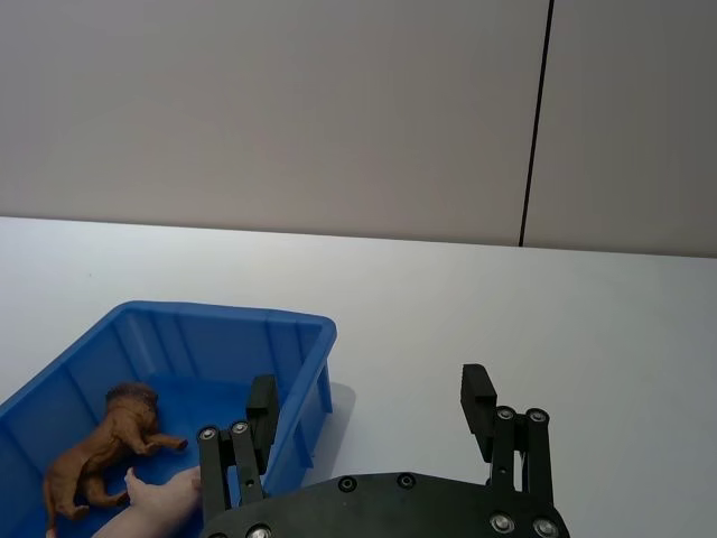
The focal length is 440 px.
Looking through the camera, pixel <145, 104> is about 53.6cm away.
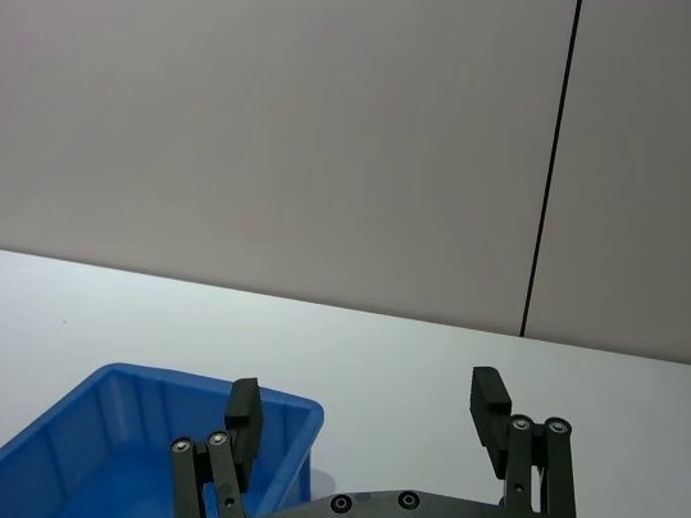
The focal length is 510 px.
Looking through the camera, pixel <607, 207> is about 48.7cm away.
